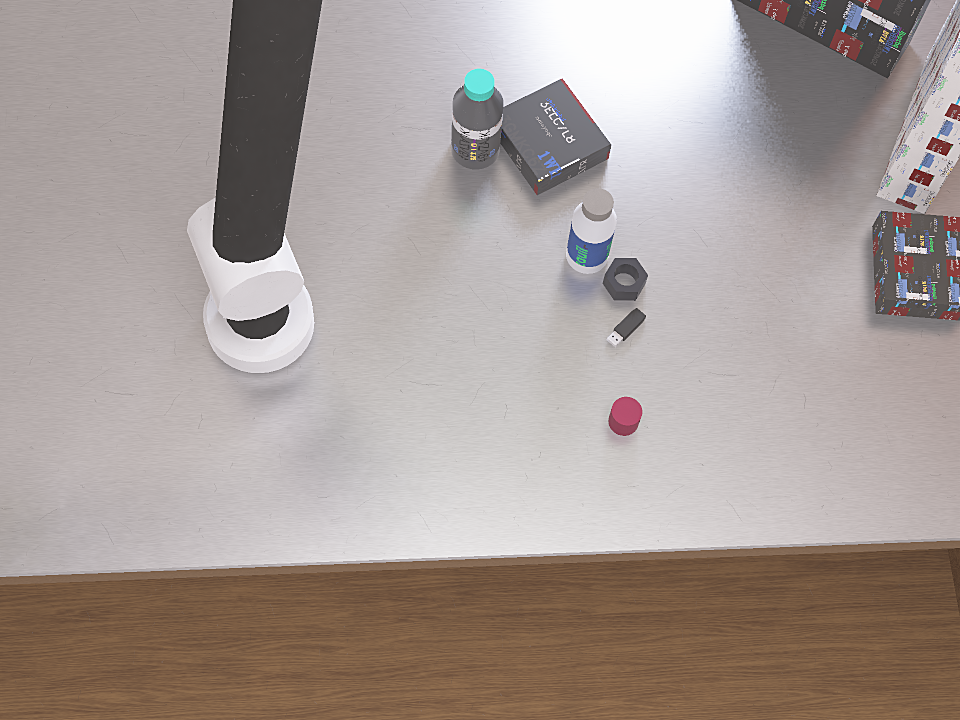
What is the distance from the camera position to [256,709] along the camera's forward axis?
7.482 ft

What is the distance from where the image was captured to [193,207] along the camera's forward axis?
1.575 m

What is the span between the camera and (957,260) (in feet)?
5.060

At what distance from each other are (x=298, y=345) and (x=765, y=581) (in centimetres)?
116.2

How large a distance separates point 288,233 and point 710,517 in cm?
51.7

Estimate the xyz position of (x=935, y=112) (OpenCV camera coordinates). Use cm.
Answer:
(43.8, -23.8, 145.6)

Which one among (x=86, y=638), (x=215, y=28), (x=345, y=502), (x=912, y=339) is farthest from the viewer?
(x=86, y=638)

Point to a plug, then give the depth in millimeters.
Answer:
[626, 327], 1526 millimeters

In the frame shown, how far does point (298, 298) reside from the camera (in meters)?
1.497

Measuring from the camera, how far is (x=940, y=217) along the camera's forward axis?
5.126 ft

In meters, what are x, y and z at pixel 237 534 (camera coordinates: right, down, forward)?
(-0.229, 0.165, 1.432)

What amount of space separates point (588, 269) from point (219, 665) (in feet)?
3.499

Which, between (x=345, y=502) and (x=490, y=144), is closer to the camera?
(x=345, y=502)

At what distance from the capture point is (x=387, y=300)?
1.539m

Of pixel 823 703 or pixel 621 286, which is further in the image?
pixel 823 703

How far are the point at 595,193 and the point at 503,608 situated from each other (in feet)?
3.426

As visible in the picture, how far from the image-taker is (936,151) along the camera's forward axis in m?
1.506

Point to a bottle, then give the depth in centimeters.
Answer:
(477, 121), 152.5 centimeters

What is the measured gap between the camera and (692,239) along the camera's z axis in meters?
1.581
